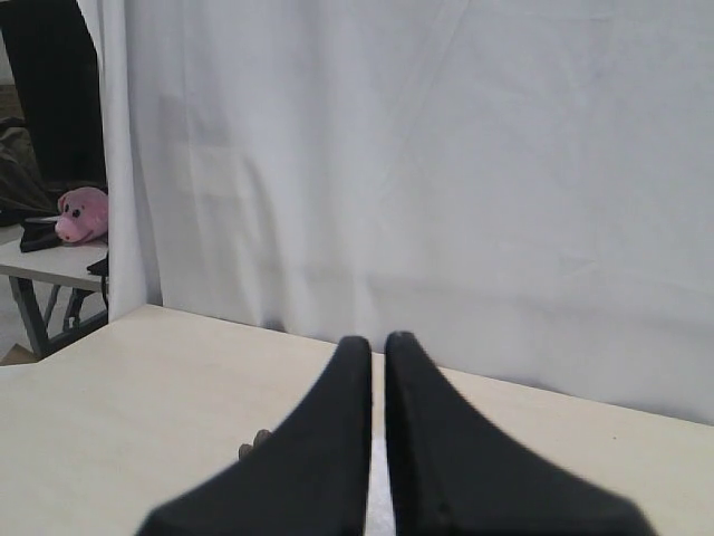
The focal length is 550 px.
(1) Depth to the point at (187, 356), please.
[1] 0.188 meters [2] 0.811 meters [3] 1.685 meters [4] 0.391 meters
Solution: 2
(2) From where this photo was taken, how far away is the point at (549, 141)?
[1] 0.282 meters [2] 0.612 meters [3] 0.130 meters
Solution: 2
(3) Estimate how far from the lens the point at (399, 257) is.
[1] 0.499 meters [2] 0.733 meters [3] 0.339 meters
Solution: 2
(4) the depth at the point at (607, 214)?
[1] 0.608 meters [2] 1.428 meters [3] 0.932 meters [4] 2.187 meters
Solution: 1
(5) What's the range from the camera to the point at (38, 117)?
[1] 1.089 meters [2] 0.560 meters
Solution: 1
